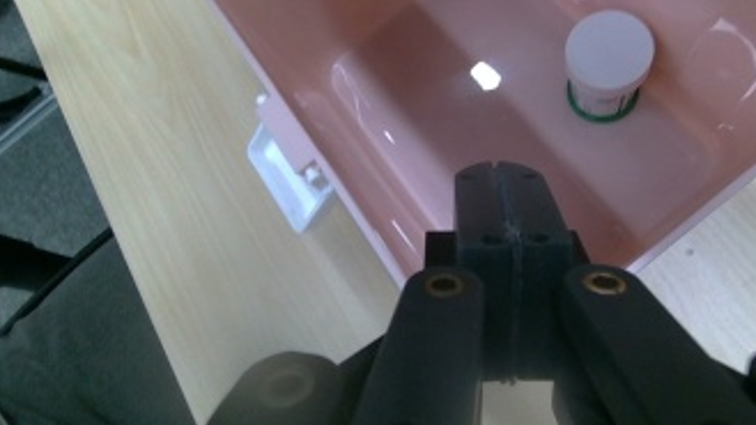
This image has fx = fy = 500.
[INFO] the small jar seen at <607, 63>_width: 4 cm.
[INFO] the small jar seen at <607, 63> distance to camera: 23 cm.
